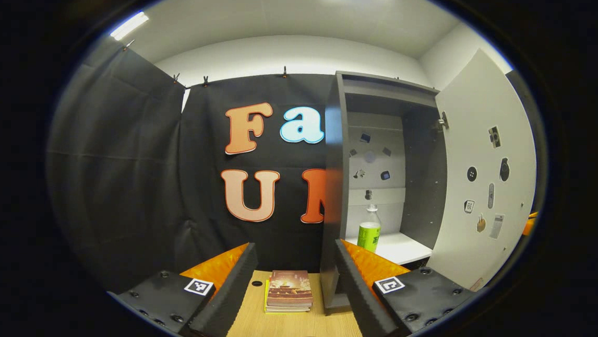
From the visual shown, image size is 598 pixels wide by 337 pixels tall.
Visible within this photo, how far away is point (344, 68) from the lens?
104.0 centimetres

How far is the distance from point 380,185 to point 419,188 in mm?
180

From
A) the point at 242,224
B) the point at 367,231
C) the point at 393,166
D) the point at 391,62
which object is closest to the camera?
the point at 367,231

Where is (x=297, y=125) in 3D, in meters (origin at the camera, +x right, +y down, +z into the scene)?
(-0.006, -0.264, 0.869)

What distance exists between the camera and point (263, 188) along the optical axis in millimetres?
834

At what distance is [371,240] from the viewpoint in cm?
39.4

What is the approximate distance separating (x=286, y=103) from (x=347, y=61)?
2.466ft

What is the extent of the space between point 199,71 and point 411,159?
1.702 meters

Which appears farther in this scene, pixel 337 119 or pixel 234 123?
pixel 234 123

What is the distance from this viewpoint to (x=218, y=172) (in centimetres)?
87.1

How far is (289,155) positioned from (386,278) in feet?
2.609

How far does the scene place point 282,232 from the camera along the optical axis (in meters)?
0.807

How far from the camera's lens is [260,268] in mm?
809

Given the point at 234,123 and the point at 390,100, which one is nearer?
the point at 390,100

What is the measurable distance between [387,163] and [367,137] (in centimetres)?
16.1

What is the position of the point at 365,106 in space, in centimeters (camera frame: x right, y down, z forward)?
(25.4, -26.9, 56.2)

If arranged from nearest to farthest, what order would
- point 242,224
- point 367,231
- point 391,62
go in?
point 367,231 → point 242,224 → point 391,62

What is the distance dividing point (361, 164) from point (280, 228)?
1.758 feet

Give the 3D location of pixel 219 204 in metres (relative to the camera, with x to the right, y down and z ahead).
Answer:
(-0.454, 0.235, 0.857)

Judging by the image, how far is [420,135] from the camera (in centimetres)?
53.5

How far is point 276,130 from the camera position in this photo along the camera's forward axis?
0.871m

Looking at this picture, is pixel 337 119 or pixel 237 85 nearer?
pixel 337 119

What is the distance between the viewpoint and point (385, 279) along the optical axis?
7.2 centimetres
